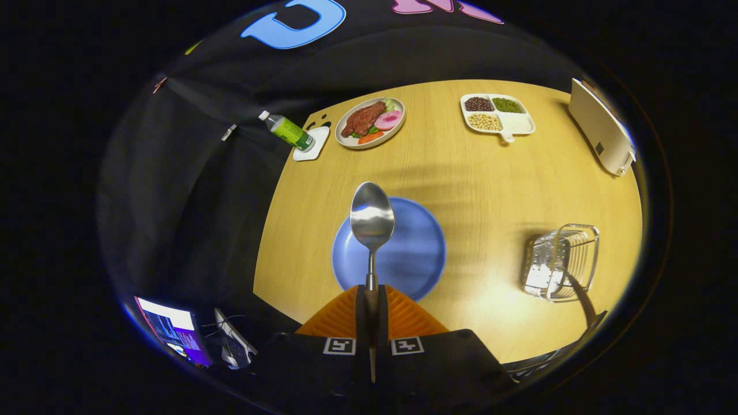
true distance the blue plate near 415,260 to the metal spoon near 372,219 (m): 0.17
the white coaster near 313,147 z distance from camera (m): 0.56
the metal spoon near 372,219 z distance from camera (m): 0.16
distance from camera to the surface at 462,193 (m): 0.30
